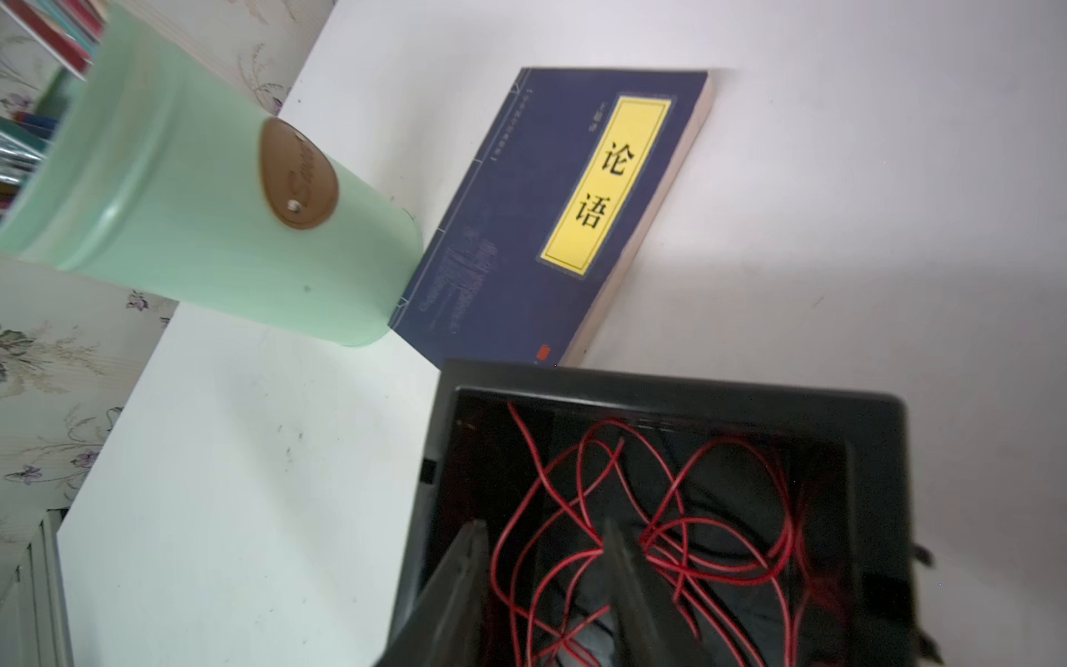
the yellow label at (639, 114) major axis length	92 mm
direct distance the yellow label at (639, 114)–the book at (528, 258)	89 mm
